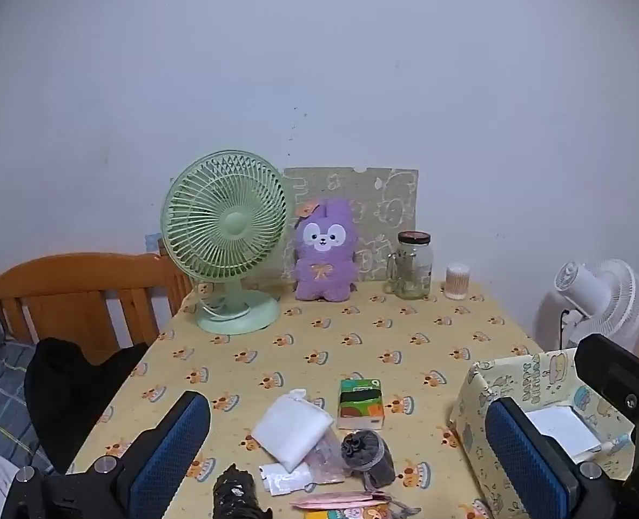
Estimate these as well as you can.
If you measured from the camera, how much farther would the spot at pixel x=235, y=431 be than the spot at pixel x=515, y=424?
27.5 centimeters
If you measured from the camera, how much farther would the spot at pixel x=231, y=140 be than the spot at pixel x=134, y=457?
65.6 centimeters
If you measured from the camera, how much farther would the spot at pixel x=84, y=328 be than the spot at pixel x=524, y=478?
75.3 centimeters
Roughly how far is the spot at pixel x=524, y=478 from the spot at pixel x=235, y=431 in the actual scene?
36.2 centimeters
dist the spot at pixel x=515, y=424 to the spot at pixel x=231, y=140?
76.9 centimeters
